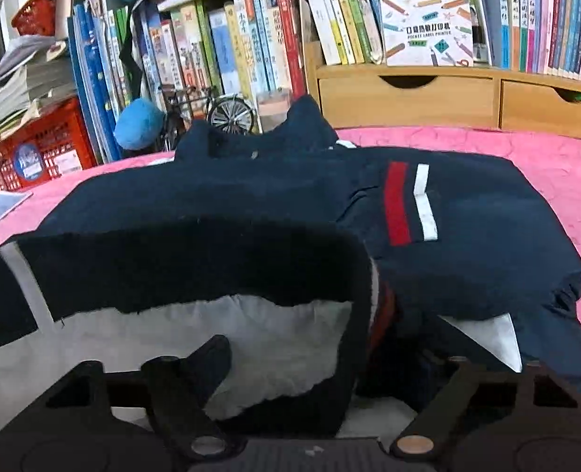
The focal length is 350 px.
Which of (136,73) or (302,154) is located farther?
(136,73)

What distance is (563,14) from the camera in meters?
0.302

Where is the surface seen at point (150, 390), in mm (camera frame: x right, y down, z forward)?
(-32, 34, 70)

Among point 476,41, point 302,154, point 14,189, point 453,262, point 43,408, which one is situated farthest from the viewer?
point 14,189

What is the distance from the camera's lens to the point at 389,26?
0.359 meters

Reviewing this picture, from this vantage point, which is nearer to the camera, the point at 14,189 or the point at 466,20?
the point at 466,20

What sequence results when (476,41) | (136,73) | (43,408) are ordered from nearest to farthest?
(43,408)
(476,41)
(136,73)

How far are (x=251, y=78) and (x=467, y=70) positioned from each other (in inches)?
11.42

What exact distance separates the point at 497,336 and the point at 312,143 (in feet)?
0.818

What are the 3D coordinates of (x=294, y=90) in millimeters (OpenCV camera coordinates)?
(4, -189, 432)

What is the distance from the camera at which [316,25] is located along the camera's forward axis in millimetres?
444

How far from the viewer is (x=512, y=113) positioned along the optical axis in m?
0.368

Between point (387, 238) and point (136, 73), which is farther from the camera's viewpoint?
point (136, 73)

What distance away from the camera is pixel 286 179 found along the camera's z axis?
28.3cm

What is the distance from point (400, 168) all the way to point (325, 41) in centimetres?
30.0

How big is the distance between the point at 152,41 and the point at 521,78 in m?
0.508

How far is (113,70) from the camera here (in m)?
0.442

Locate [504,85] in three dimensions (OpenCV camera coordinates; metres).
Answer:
(0.261, -0.195, 0.354)

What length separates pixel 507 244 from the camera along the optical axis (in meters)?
0.174

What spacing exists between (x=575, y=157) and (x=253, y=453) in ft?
1.443

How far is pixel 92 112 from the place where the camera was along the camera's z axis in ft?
1.539

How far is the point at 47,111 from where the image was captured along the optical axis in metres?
0.450

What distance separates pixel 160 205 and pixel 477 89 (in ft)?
1.259
